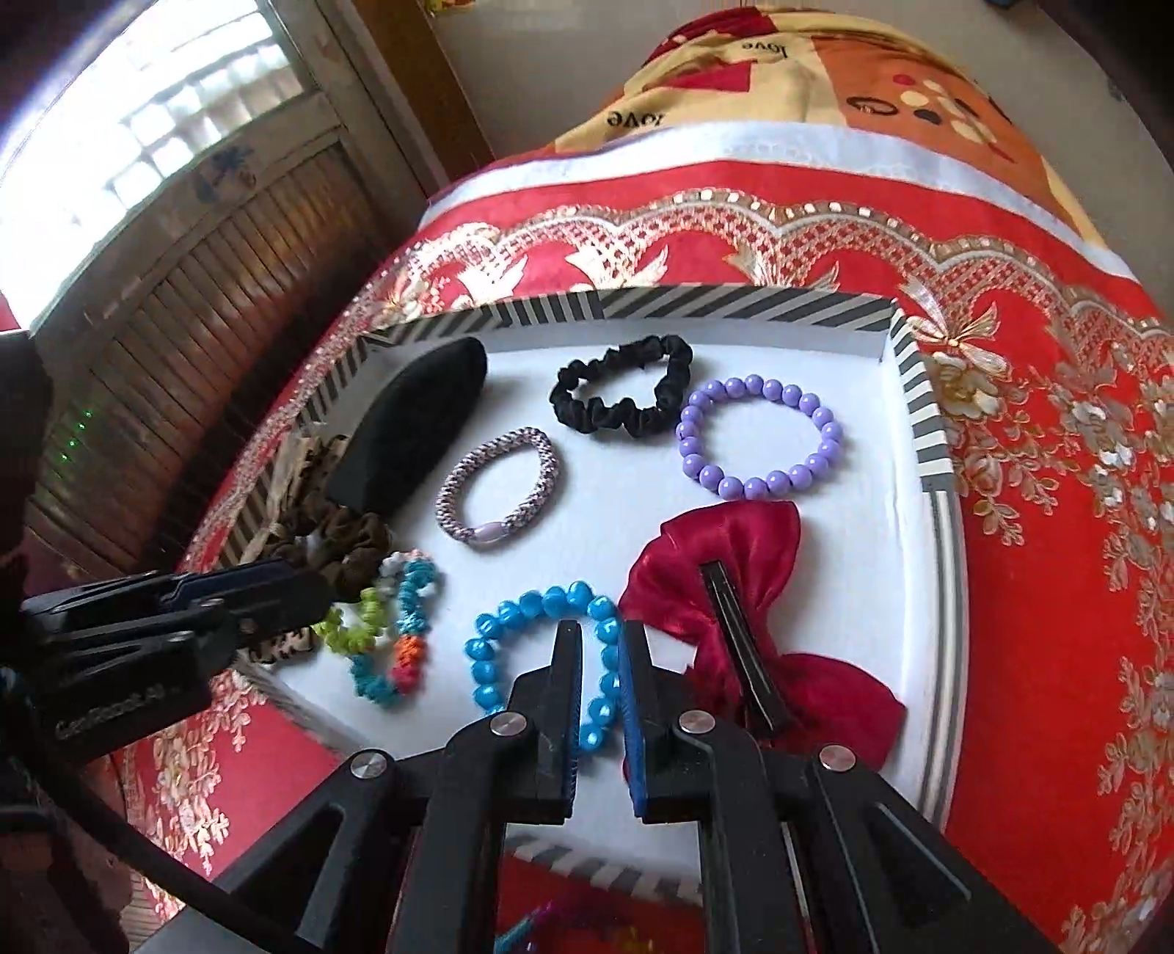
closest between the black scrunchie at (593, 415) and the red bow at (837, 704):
red bow
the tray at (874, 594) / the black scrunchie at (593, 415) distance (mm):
131
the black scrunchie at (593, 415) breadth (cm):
6.3
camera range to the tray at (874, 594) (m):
0.129
